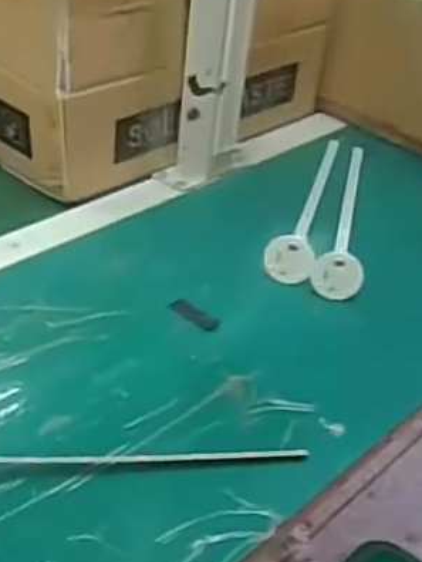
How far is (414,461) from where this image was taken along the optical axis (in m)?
1.57

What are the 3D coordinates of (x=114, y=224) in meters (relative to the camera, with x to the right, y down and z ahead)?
(-0.082, -0.047, 0.681)

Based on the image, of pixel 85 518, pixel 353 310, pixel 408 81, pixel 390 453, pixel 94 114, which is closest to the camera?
pixel 85 518

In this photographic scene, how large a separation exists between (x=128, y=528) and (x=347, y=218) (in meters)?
0.41

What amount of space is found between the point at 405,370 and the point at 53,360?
0.25m

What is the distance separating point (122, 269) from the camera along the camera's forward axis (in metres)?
0.63

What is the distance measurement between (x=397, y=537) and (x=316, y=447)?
3.363 ft

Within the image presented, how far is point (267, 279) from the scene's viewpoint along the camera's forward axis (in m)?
0.65

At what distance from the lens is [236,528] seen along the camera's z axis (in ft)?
1.42

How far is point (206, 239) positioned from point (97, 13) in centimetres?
19.5

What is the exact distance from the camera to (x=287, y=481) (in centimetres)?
47.1

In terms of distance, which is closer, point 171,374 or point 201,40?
point 171,374

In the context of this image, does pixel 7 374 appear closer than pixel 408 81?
Yes

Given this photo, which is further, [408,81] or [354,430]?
[408,81]

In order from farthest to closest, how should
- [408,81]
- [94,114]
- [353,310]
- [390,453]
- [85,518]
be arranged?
[390,453] → [408,81] → [94,114] → [353,310] → [85,518]

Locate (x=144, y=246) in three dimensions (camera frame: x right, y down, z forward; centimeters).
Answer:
(-5.5, -2.7, 65.4)

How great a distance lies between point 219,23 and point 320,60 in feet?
0.86

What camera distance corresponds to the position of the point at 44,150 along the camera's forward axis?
2.299 feet

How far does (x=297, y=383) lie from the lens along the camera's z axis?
0.55 m

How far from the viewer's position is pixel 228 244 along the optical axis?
67.8 cm

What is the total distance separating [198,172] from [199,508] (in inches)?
15.98

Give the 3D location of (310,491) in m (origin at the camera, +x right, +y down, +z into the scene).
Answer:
(0.060, 0.125, 0.465)

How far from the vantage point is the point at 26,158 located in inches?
28.74
